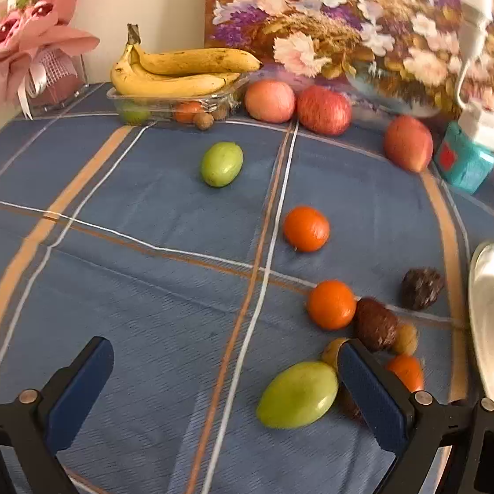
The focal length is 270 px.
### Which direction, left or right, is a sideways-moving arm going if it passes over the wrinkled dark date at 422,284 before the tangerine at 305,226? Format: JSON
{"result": "left"}

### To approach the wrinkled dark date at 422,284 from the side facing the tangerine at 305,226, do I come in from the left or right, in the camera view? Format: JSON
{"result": "left"}

